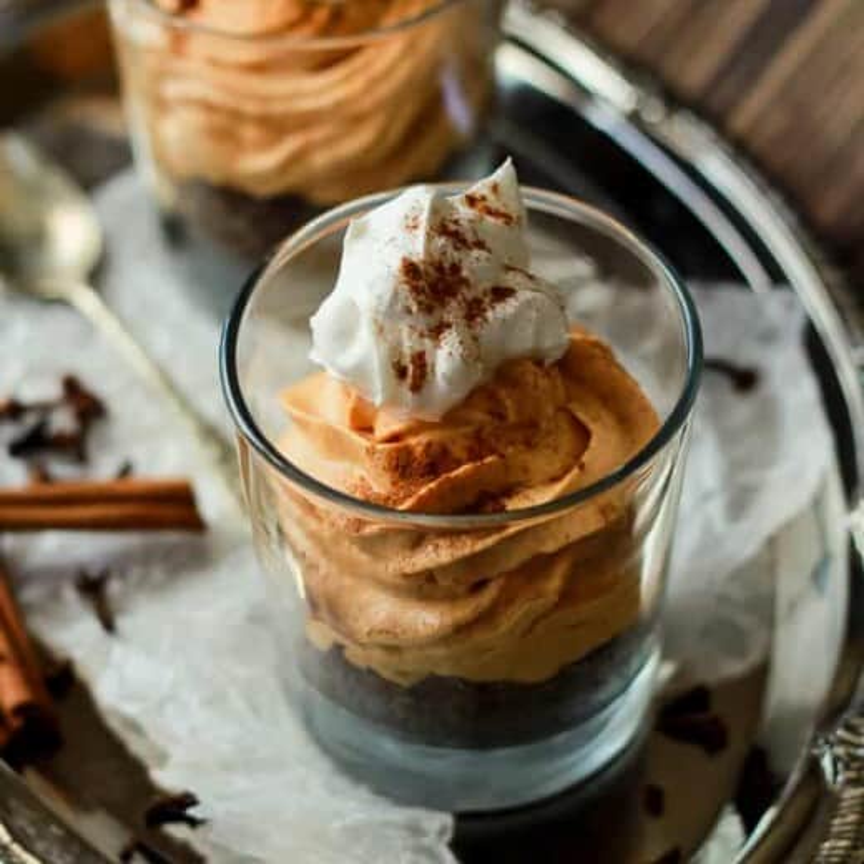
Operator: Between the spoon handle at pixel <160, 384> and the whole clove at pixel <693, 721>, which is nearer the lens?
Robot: I'd say the whole clove.
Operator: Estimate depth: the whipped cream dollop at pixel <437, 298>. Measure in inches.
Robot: The whipped cream dollop at pixel <437, 298> sits about 14.7 inches away.
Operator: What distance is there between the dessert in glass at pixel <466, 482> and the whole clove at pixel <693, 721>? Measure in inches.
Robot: Approximately 2.9 inches.
